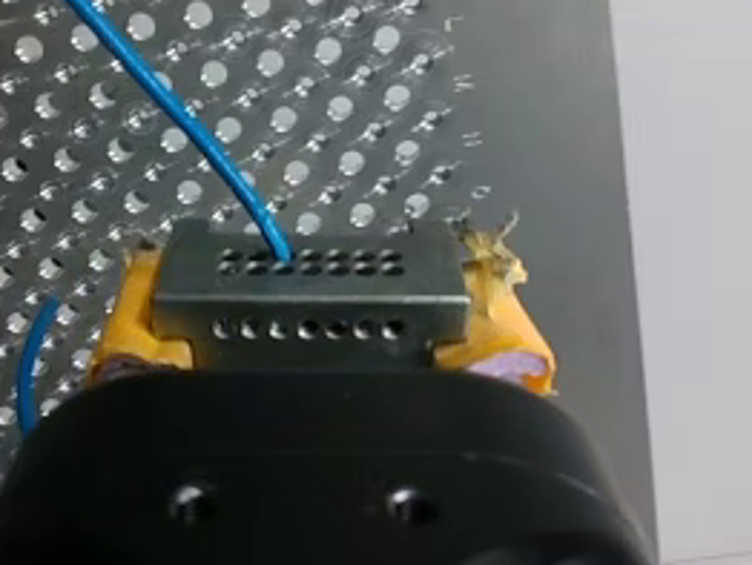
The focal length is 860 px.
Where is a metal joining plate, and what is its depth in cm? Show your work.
Pixel: (354, 308)
Edges: (156, 294), (466, 298)
Size in pixels = √((466 − 156)² + (298 − 294)²) = 310 px
Physical size ≈ 4.4 cm
Depth = focal length × physical size / size in pixels = 860 × 4.4 / 310 = 12.2 cm
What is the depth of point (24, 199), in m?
0.329
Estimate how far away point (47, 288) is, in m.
0.343
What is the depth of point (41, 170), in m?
0.325
